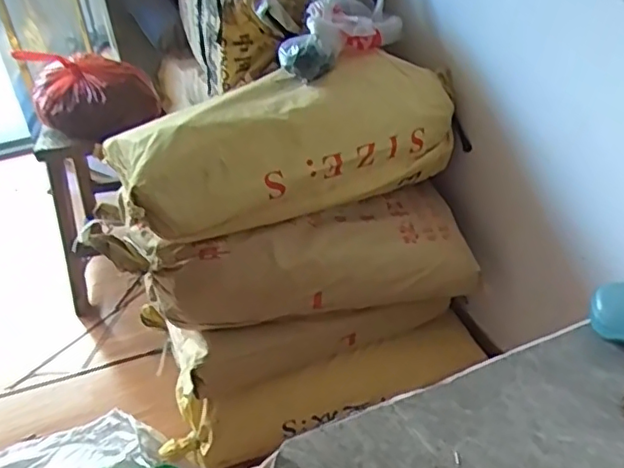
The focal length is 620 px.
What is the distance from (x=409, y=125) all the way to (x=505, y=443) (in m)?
0.82

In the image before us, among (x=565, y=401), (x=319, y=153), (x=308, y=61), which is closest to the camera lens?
(x=565, y=401)

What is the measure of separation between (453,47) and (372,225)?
398mm

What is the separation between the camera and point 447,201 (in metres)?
1.38

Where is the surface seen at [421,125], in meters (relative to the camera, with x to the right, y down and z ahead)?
(0.207, -0.205, 1.177)

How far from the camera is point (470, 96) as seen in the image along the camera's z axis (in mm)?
1279

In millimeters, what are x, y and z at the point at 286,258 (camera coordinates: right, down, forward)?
(-46, 45, 1131)

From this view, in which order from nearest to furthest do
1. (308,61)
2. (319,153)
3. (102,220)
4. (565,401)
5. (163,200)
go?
(565,401), (163,200), (319,153), (308,61), (102,220)

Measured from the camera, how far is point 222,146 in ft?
3.33

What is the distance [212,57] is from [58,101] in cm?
41.2

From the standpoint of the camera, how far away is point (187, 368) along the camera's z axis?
1210 mm

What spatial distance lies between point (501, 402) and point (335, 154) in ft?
2.31

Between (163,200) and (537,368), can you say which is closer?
(537,368)

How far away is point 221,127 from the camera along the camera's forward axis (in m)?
1.04

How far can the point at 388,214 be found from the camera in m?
1.27

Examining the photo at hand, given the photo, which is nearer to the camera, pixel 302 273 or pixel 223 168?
pixel 223 168

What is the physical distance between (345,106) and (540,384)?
2.510ft

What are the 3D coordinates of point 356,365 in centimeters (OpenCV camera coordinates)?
(9.6, 28.4, 134.2)

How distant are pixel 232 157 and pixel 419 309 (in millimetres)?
554

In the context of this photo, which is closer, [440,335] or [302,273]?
[302,273]

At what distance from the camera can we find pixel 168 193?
3.155 feet

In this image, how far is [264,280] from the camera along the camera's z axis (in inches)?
44.28

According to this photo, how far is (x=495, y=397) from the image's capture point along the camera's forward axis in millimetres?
454
